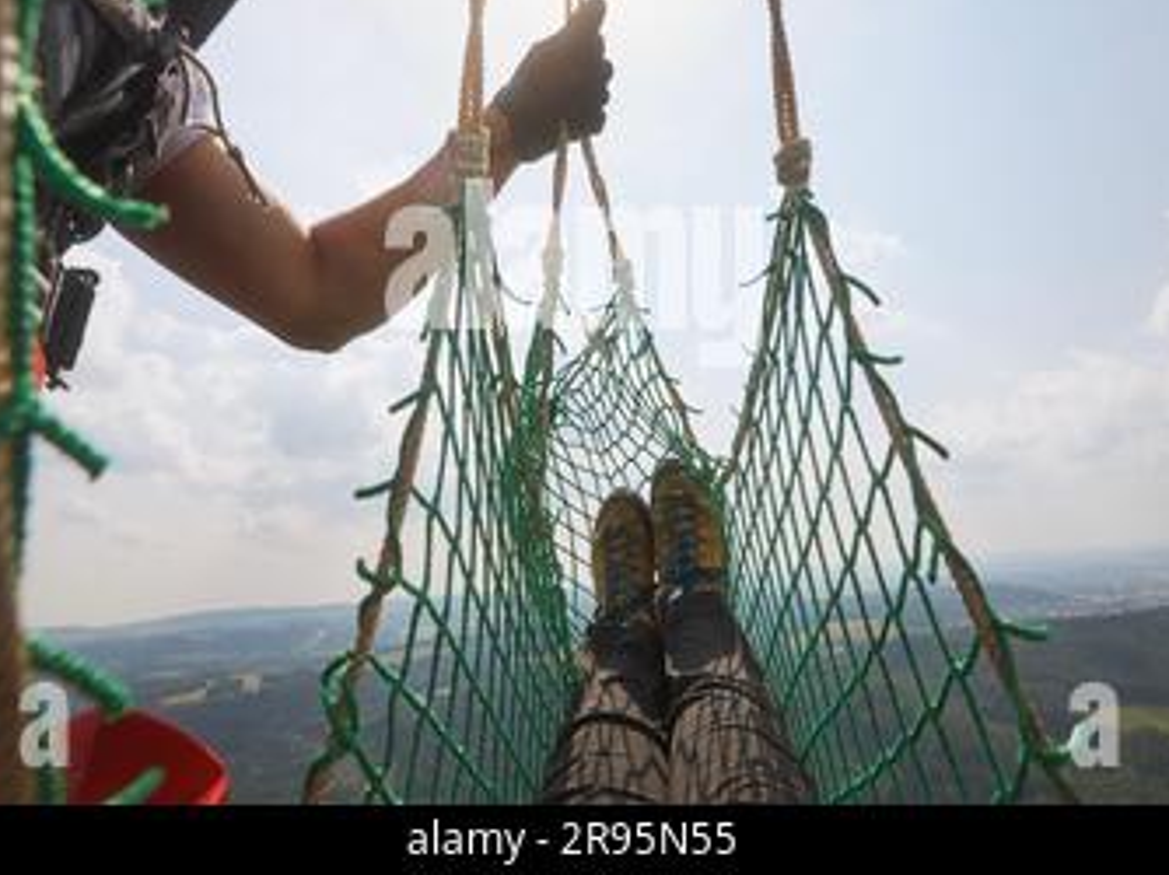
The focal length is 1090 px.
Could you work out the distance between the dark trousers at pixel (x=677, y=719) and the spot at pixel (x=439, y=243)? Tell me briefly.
About 0.62 meters, straight-line.
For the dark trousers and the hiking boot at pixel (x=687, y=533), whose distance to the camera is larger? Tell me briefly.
the hiking boot
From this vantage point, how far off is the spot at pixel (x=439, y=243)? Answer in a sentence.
I'd estimate 1.24 meters.
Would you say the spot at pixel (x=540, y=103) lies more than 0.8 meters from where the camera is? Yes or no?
yes
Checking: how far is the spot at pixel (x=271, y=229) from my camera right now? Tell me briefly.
Approximately 1.12 meters.
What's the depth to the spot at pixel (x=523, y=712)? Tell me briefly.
Around 1.56 meters.
